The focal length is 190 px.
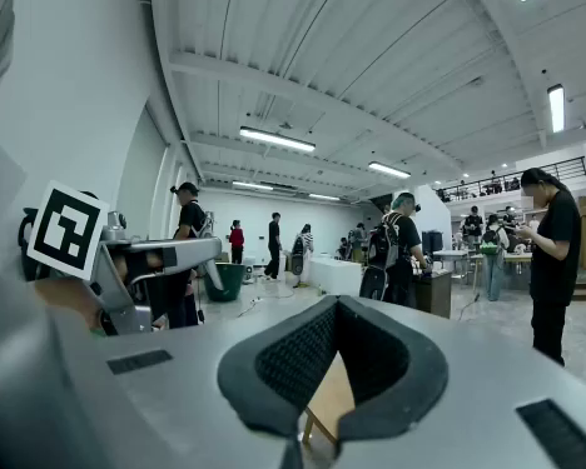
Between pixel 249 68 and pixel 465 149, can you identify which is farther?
pixel 465 149

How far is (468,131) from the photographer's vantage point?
1943 millimetres

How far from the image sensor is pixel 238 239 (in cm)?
495.8

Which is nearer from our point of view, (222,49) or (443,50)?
(443,50)

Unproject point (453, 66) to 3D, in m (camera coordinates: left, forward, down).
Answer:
(-1.552, 0.997, -1.681)

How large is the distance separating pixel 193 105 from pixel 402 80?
9.390ft

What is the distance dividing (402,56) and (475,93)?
1143 millimetres

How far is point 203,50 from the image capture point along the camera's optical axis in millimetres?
1396

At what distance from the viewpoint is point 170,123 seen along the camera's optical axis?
2593 millimetres

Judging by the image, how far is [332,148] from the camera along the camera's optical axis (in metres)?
3.371

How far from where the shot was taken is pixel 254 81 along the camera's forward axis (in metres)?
1.674

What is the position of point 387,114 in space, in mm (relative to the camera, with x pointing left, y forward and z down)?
(-1272, 2084, -1679)

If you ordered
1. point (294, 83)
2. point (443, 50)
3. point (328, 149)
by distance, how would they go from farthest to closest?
point (328, 149)
point (294, 83)
point (443, 50)

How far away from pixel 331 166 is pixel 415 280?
3241 mm

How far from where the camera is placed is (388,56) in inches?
46.28

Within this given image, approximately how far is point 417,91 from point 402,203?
1.417m

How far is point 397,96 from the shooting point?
169.7 cm

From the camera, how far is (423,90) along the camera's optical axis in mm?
1467

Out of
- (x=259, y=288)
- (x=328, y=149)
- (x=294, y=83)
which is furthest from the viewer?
(x=259, y=288)

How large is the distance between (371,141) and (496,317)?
135.95 inches

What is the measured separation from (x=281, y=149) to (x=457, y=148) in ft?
11.905

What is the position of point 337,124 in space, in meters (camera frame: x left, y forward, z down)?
(-0.630, 2.540, -1.689)
